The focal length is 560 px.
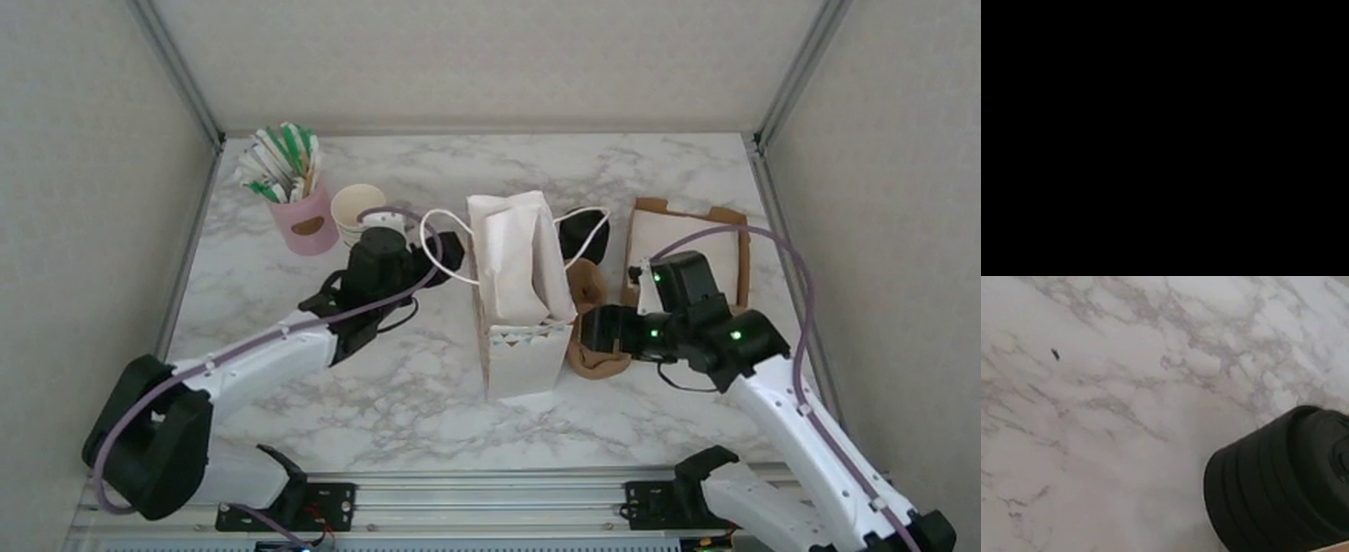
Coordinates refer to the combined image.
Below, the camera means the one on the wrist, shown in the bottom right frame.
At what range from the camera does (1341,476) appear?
326mm

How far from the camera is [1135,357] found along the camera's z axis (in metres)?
0.38

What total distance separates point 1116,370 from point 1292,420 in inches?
4.52

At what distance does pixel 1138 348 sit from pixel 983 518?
17.3cm

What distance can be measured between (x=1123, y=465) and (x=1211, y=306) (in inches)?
7.61

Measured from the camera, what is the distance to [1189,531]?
34.5 centimetres

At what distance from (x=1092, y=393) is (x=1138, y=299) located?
101mm

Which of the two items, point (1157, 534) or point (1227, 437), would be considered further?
point (1227, 437)

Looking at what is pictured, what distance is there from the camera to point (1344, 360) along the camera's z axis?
59.6cm

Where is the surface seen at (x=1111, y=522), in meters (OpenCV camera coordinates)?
(-0.031, 0.061, 0.309)

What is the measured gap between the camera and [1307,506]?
0.32 m

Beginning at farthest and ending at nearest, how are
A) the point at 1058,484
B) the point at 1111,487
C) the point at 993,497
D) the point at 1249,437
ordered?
1. the point at 1249,437
2. the point at 1111,487
3. the point at 1058,484
4. the point at 993,497

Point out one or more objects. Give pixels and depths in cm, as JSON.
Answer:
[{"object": "takeout coffee", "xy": [1297, 483], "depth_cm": 31.8}]

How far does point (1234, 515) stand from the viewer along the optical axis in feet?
1.14

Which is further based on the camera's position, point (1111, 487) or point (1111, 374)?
point (1111, 374)

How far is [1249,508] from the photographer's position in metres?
0.34

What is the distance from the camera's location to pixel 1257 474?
1.106 ft

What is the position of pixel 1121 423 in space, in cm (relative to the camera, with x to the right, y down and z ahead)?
(-2.8, 0.6, 34.6)
